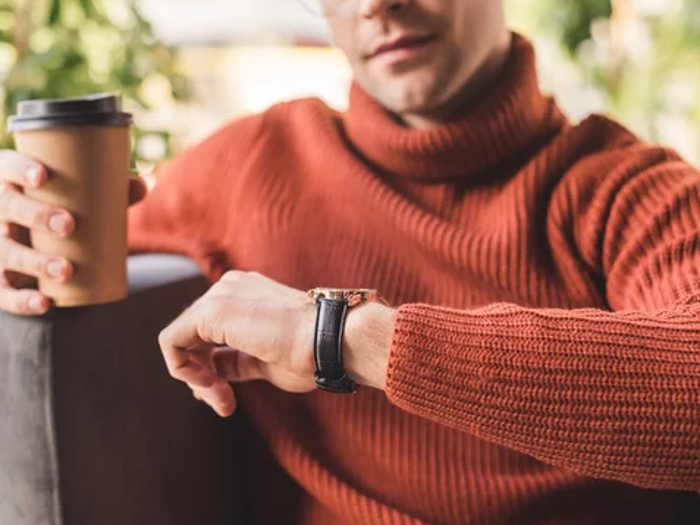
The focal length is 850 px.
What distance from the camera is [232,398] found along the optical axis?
0.85 m

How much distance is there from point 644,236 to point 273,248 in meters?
0.44

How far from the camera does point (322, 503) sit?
1.06m

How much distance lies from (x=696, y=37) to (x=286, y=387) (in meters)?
2.45

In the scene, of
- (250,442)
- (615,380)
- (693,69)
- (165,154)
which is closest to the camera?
(615,380)

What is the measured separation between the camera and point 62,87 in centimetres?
133

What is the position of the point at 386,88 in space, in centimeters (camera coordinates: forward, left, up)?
(103, -4, 21)

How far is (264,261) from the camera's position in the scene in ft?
3.51

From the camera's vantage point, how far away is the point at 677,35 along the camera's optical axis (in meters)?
2.81

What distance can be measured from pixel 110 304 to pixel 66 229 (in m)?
0.15

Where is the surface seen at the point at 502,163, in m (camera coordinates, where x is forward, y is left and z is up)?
(1.07, -0.19, 0.12)

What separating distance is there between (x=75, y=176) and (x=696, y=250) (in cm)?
61

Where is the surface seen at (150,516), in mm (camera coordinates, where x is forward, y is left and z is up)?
(953, 222, -284)

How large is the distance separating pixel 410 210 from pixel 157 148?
27.9 inches

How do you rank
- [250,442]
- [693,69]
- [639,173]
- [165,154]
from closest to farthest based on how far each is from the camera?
[639,173], [250,442], [165,154], [693,69]

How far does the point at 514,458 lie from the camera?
0.98m

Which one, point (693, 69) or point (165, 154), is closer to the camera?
point (165, 154)

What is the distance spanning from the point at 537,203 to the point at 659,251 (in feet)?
0.55

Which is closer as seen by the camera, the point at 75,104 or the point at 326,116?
the point at 75,104

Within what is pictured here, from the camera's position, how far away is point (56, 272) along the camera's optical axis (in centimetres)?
80

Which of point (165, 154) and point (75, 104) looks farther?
point (165, 154)

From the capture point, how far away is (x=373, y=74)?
3.38 ft

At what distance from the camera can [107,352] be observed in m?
0.90
